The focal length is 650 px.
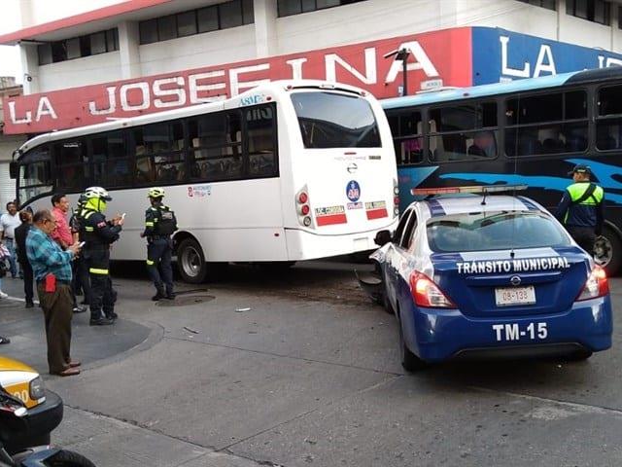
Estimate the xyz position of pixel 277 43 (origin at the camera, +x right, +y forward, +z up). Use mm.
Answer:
(-1260, 24514, 7151)

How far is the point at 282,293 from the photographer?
423 inches

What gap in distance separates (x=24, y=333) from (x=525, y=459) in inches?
284

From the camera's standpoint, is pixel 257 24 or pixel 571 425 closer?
pixel 571 425

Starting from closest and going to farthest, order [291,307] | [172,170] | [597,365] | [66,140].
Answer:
[597,365], [291,307], [172,170], [66,140]

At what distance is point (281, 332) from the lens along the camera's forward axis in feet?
26.6

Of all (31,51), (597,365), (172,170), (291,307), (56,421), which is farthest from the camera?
(31,51)

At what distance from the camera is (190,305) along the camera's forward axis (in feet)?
33.3

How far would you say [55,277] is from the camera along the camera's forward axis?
21.9ft

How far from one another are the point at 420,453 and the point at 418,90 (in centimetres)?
1384

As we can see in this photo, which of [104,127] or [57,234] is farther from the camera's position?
[104,127]

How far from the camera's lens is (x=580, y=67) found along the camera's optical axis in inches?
787

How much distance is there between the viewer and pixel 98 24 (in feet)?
96.8

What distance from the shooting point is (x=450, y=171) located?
12.0 meters

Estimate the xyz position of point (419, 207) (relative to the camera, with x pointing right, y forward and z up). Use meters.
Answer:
(1.14, 6.83, 0.27)

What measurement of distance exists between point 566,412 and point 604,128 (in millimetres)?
6461

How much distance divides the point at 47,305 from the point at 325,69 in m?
13.7

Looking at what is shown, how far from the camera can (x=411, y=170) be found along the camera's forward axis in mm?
12574

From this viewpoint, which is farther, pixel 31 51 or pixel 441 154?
pixel 31 51

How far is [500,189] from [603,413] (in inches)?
95.3

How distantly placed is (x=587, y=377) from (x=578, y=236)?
3.53 meters

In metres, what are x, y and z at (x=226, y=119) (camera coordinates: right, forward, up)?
(-1.41, 10.96, 1.92)

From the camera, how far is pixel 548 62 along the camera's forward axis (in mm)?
18744
